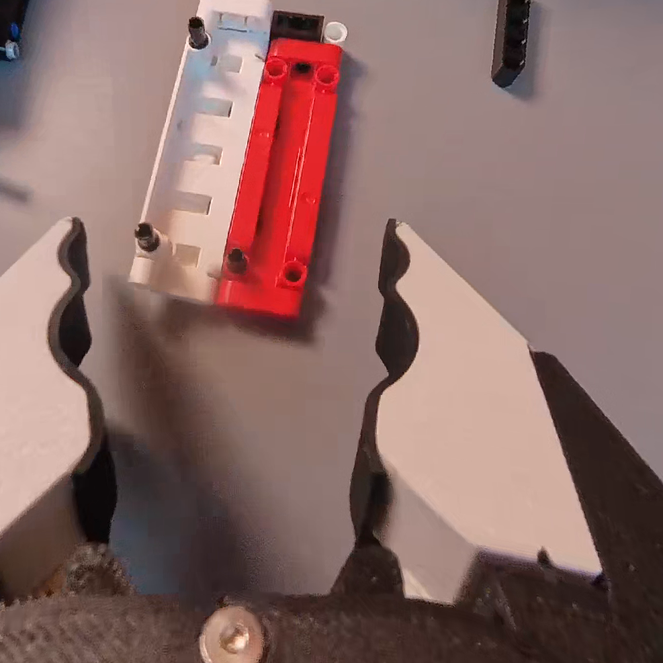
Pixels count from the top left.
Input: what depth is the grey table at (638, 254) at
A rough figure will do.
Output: approximately 18 cm
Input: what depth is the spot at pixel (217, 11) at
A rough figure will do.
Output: approximately 15 cm
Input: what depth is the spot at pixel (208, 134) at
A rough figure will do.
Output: approximately 15 cm
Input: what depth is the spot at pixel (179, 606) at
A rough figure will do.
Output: approximately 5 cm
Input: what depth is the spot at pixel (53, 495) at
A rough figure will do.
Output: approximately 6 cm
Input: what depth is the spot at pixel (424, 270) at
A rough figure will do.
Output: approximately 11 cm
